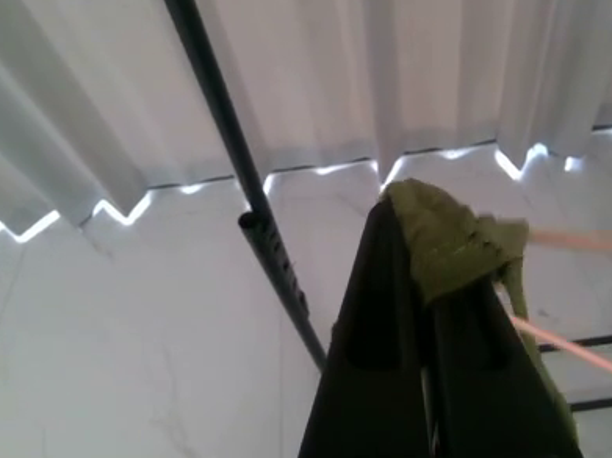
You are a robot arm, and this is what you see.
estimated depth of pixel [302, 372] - 124 cm
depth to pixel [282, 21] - 118 cm
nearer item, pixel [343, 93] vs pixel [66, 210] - pixel [343, 93]
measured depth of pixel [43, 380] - 136 cm
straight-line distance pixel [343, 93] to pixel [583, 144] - 70 cm
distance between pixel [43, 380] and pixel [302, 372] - 67 cm
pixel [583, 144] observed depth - 137 cm
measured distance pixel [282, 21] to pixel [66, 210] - 89 cm
